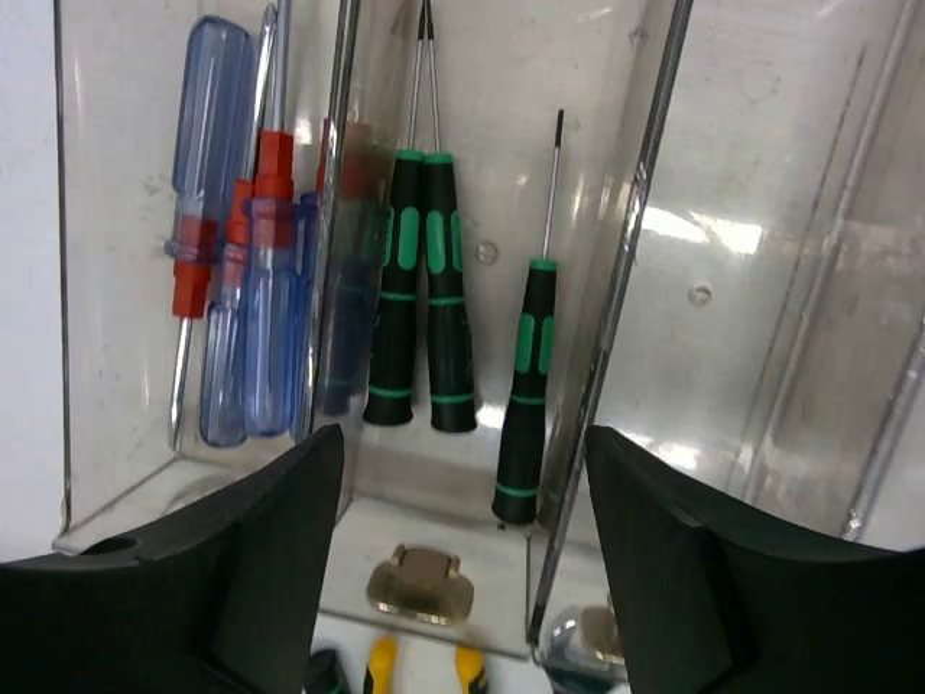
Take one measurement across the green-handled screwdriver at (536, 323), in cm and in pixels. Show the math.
Physical span ≈ 15.1 cm
Opposite edges: (513, 524), (562, 110)
Span in pixels = √((562 - 513)² + (524 - 110)²) = 417 px
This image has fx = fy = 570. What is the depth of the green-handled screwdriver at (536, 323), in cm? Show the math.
Depth = focal length × physical span / span in pixels = 570 × 15.1 / 417 = 20.6 cm
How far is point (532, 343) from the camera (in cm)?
19.9
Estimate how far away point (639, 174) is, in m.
0.190
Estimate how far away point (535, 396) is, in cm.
20.5
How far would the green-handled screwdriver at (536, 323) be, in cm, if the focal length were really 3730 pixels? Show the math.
Depth = focal length × physical span / span in pixels = 3730 × 15.1 / 417 = 135.1 cm
